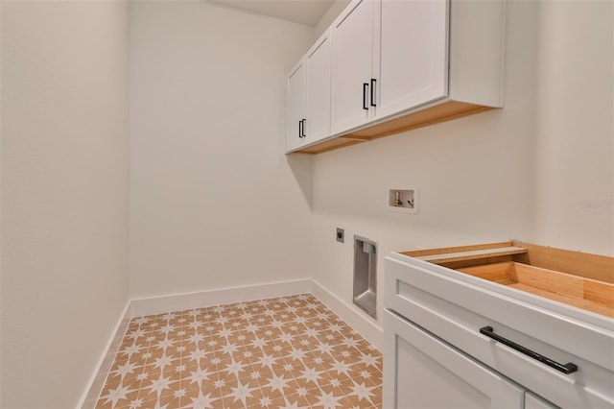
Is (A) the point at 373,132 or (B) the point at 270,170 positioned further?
(B) the point at 270,170

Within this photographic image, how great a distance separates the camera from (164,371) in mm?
1746

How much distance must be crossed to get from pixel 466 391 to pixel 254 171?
7.72ft

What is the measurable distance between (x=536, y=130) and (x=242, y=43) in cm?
248

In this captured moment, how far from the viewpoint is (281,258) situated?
295 cm

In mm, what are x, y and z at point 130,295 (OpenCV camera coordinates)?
(-1460, 752, 2490)

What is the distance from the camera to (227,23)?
2.68 metres

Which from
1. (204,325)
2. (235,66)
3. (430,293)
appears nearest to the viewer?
(430,293)

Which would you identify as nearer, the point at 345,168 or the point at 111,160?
the point at 111,160

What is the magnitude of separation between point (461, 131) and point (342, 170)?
1.14m

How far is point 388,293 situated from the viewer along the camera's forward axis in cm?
108

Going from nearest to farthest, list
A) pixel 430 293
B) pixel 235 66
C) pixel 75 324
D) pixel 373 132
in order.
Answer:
pixel 430 293 → pixel 75 324 → pixel 373 132 → pixel 235 66

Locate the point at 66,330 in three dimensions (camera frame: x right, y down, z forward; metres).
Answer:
(-0.92, 0.48, 1.15)

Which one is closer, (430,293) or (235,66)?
(430,293)

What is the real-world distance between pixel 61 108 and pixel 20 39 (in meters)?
0.32

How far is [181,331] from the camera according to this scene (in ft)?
7.29

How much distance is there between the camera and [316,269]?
9.66 ft

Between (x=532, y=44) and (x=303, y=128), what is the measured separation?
1559mm

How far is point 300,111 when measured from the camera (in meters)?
2.47

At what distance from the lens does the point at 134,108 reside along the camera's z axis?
244 centimetres

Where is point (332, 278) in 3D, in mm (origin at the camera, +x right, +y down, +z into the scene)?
(223, 653, 2639)

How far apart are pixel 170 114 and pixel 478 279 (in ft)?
8.41

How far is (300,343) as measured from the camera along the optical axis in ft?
6.73
